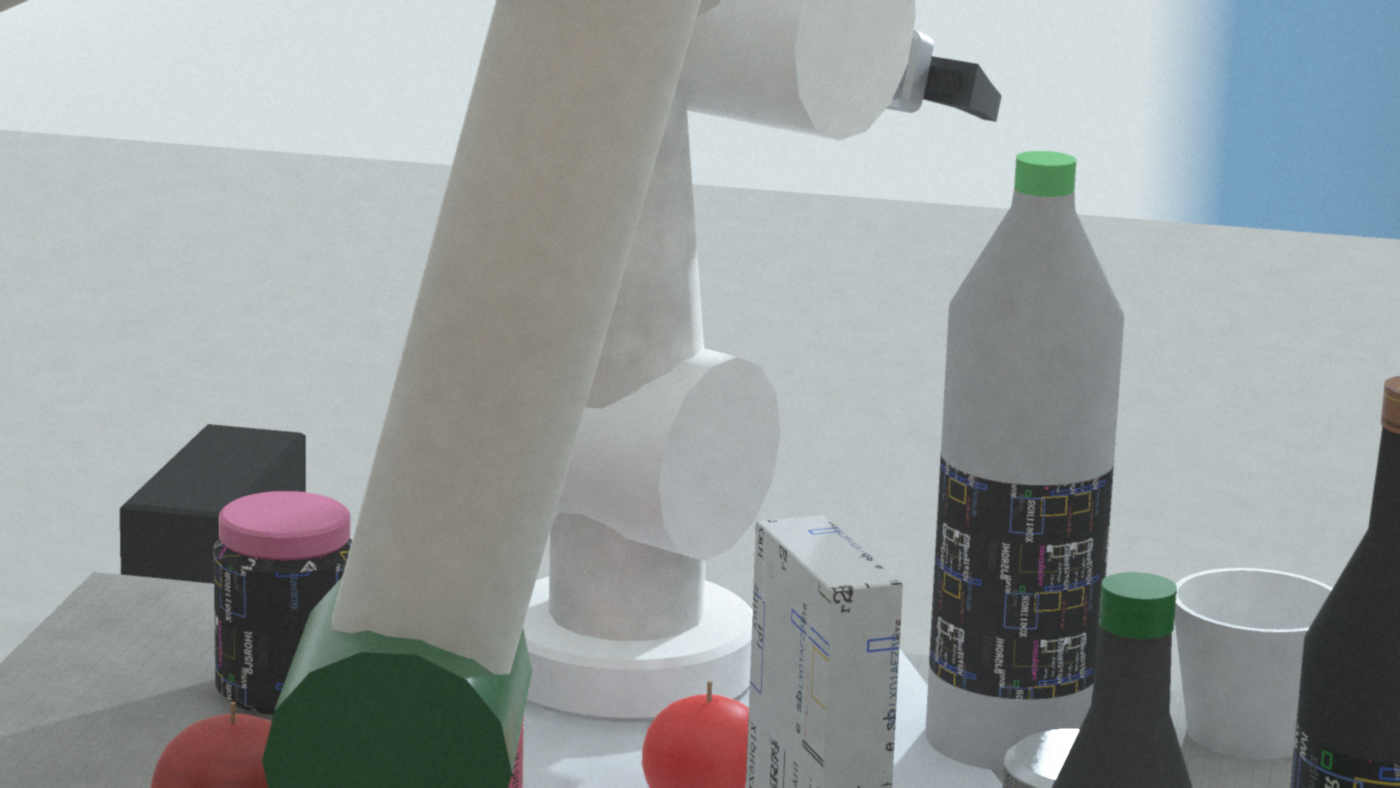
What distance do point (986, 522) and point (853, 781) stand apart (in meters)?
0.231

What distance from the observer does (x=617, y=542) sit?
1846 millimetres

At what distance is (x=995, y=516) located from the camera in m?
1.765

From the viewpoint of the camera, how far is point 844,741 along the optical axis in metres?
1.571

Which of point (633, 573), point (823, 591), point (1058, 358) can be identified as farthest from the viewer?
point (633, 573)

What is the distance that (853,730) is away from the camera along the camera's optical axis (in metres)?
1.571

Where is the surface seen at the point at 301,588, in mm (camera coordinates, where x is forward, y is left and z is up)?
(1818, 205, -100)

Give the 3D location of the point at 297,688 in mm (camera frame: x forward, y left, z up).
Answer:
(1445, 164, -120)

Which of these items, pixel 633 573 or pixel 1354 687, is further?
pixel 633 573

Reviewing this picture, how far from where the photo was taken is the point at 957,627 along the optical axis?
1.795 metres

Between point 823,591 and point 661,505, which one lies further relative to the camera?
point 661,505

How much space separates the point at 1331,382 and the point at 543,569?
145.3 centimetres

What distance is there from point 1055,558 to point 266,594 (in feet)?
1.325

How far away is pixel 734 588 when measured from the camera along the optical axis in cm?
441.5

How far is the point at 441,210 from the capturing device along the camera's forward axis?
143.4 centimetres

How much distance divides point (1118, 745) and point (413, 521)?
0.299m

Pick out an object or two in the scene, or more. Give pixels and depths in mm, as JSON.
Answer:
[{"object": "jar", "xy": [271, 587], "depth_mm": 1816}]

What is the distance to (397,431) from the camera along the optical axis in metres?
1.446
